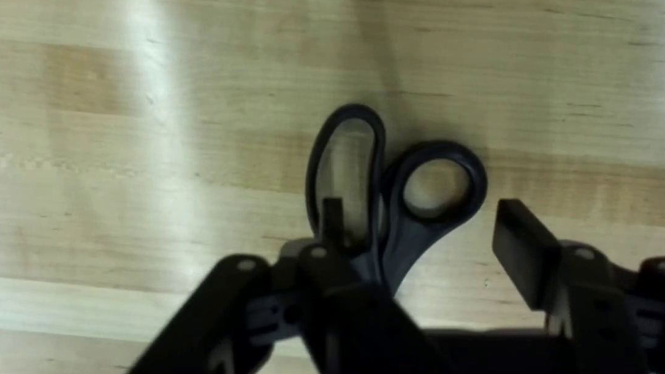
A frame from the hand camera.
What's the camera depth reading for pixel x=527, y=347? [inches] Tell me briefly.
=> Its depth is about 3.6 inches.
Give me the depth of pixel x=447, y=84. [inches] Tell me briefly.
=> Around 6.8 inches.
20 inches — is pixel x=470, y=195 closer than that to the camera?
=> Yes.
How far apart are pixel x=447, y=84 and pixel x=32, y=176 in real space, point to point? [inches] Tell me briefly.
=> 6.9 inches or so.
Roughly how far is pixel x=313, y=255 from pixel x=461, y=148 in the actual scene? [inches] Tell me briefly.
=> I'd say 3.4 inches.
